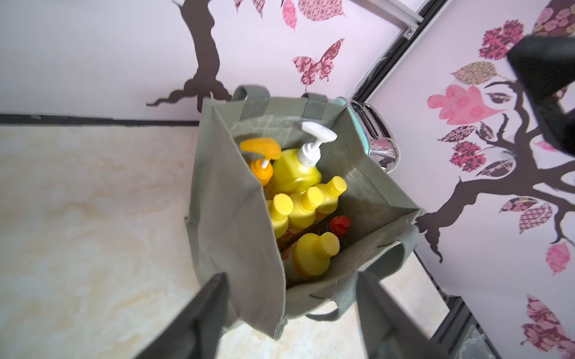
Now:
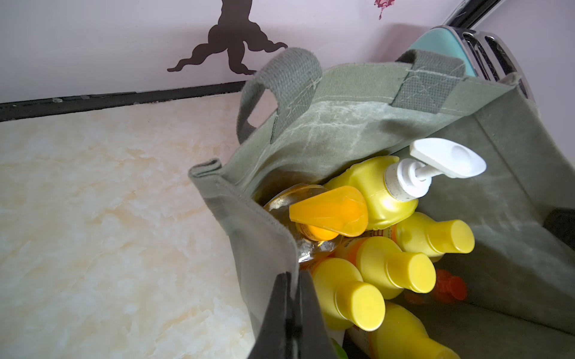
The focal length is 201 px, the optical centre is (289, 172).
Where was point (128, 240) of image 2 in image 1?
[89, 229]
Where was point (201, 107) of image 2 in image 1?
[170, 134]
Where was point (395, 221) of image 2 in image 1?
[307, 179]
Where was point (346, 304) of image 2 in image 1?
[272, 208]
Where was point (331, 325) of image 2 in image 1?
hidden
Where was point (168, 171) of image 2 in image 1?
[136, 177]
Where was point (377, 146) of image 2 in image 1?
[297, 139]
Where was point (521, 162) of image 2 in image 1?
[358, 141]
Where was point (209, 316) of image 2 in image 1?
[163, 299]
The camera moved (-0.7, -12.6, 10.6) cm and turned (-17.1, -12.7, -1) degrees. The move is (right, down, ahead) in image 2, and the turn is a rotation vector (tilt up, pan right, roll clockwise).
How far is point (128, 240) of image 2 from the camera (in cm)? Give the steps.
Match in image 1: (89, 229)
Lens distortion: small
Corrected for the turn = (89, 229) rotated by (17.1, 12.7, 1) degrees = (167, 161)
Disparity in y = 161 - 240 = -79 px
Pixels from centre = 161 - 172 = -11 px
Depth = (focal length × move down - pixels from centre × move ahead) / disparity = (201 × (-12.6) - (-11) × 10.6) / (-79) = (-2532.6 - (-116.6)) / (-79) = -2416 / (-79) = 30.6 cm
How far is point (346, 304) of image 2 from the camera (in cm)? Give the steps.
Match in image 1: (272, 208)
Lens distortion: small, but non-square pixels can throw off triangulation
Depth by eye ≈ 14.8 cm
